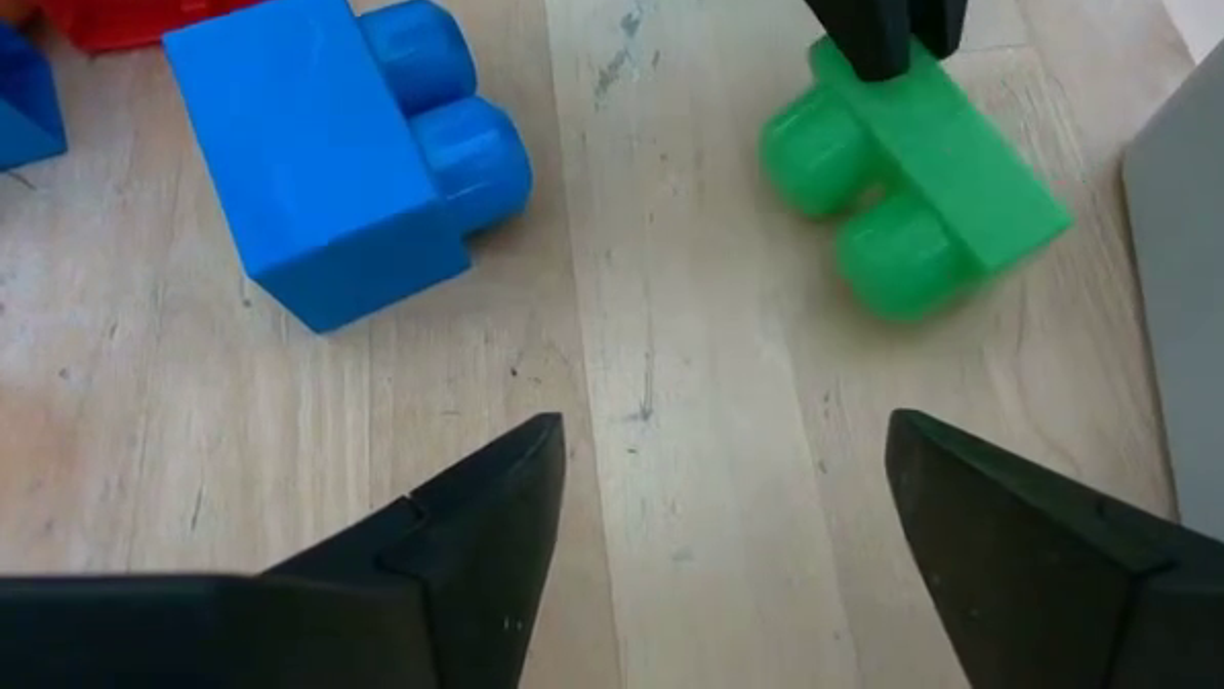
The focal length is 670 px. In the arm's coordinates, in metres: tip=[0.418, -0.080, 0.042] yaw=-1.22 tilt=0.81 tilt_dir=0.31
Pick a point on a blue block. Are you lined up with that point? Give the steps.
Blue block: at (331, 146)
Where the gripper would land if lowered vertically: (700, 486)
Error right in the picture ≈ -0.076 m
Error up in the picture ≈ 0.058 m
Picture right, in the arm's axes = (cos(yaw), sin(yaw)) = (cos(-1.22), sin(-1.22)) = (0.344, -0.939)
Picture up, in the arm's axes = (-sin(yaw), cos(yaw)) = (0.939, 0.344)
Move = error right * picture right + error up * picture up = -0.076 * (0.344, -0.939) + 0.058 * (0.939, 0.344) = (0.028, 0.091) m
Goal = tip + move = (0.418, -0.080) + (0.028, 0.091) = (0.446, 0.011) m
Distance to move = sqrt(0.028^2 + 0.091^2) = 0.095 m
Lined up (within 0.02 m)? 0.095 >= 0.02, so no
